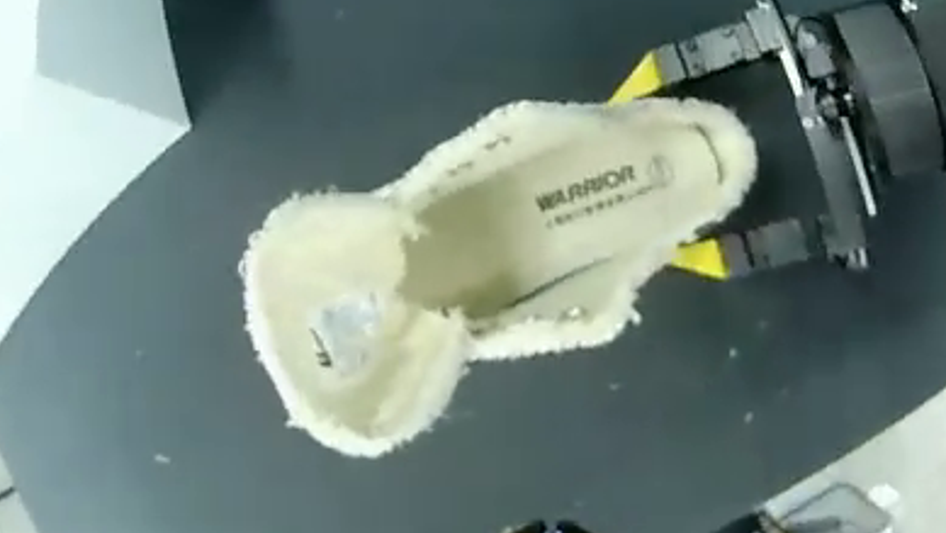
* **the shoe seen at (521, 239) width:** 8.8 cm.
